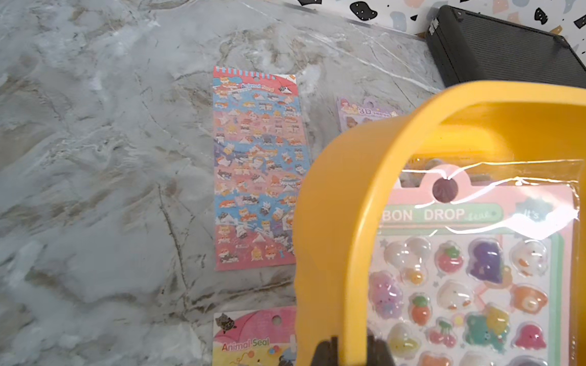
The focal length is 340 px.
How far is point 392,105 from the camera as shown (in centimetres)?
43.7

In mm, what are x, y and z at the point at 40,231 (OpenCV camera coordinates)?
(-174, 30, 283)

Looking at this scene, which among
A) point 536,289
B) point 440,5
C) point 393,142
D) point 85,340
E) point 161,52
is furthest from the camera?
point 440,5

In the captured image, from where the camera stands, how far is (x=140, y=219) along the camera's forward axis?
0.985 ft

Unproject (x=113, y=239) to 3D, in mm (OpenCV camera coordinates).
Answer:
(-130, 38, 289)

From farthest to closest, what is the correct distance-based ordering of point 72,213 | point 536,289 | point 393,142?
point 72,213
point 536,289
point 393,142

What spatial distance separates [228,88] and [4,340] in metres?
0.251

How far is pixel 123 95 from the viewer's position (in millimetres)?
352

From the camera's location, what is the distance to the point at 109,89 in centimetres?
35.1

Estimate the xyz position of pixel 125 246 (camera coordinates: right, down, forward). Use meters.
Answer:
(-0.121, 0.043, 0.288)

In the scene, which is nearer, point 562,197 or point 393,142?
point 393,142

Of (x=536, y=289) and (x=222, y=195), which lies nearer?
(x=536, y=289)

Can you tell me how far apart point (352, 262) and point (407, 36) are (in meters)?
0.545

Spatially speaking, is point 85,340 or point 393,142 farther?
point 85,340

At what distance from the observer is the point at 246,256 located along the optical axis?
30.1 cm

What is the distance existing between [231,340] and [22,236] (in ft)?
0.524

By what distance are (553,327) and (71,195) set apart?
327mm

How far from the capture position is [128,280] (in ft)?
0.910

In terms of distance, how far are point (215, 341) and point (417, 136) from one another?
236 millimetres

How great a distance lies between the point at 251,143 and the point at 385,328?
0.810 ft

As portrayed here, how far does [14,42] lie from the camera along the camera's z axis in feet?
1.161

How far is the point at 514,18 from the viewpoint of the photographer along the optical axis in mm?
546

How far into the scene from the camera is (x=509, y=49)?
0.474 m
